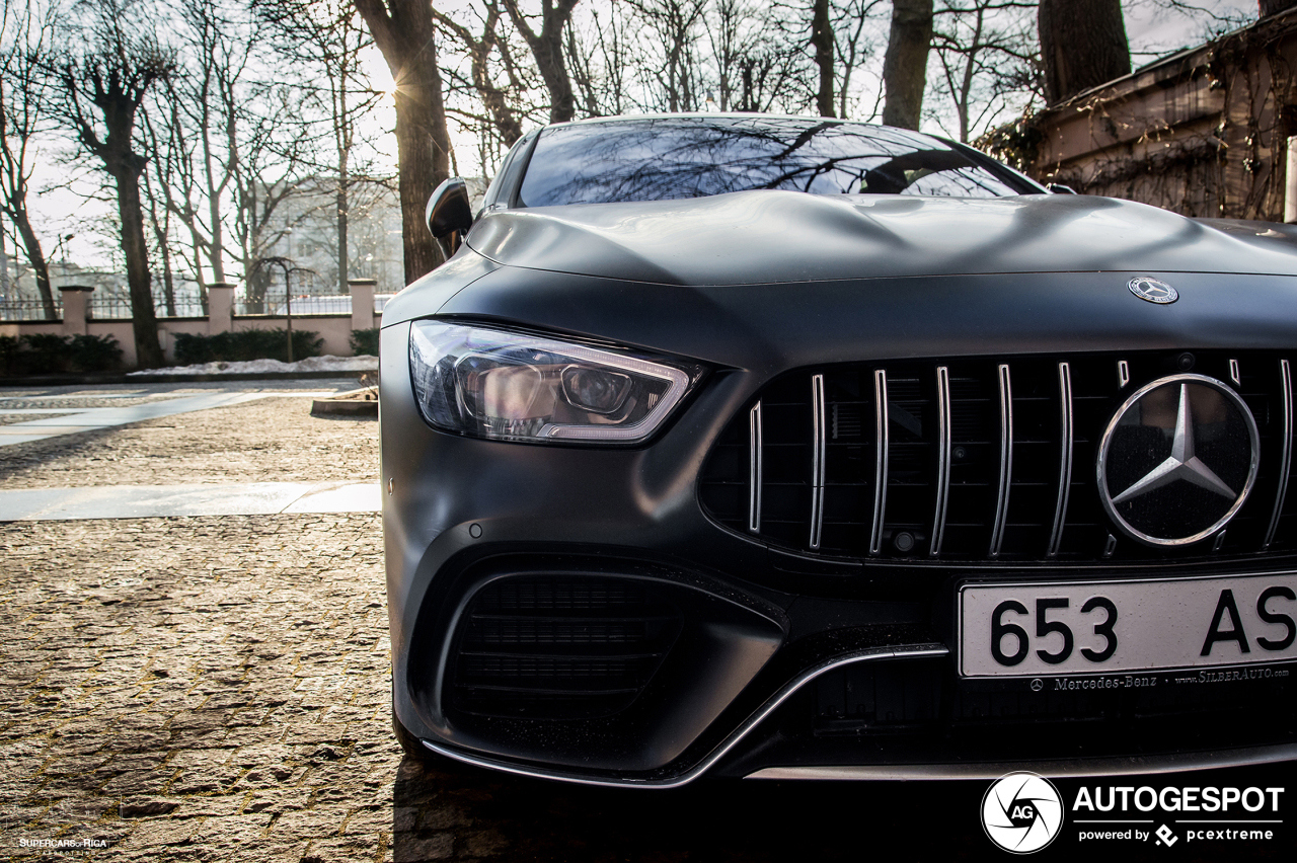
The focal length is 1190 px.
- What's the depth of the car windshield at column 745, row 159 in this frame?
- 319 cm.
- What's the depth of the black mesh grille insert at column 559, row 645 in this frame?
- 193 cm.
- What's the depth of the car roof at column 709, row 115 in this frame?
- 368 cm.
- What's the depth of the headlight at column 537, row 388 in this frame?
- 193 cm.
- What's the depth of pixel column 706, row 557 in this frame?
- 186 cm.
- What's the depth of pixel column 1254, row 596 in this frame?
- 188 cm.
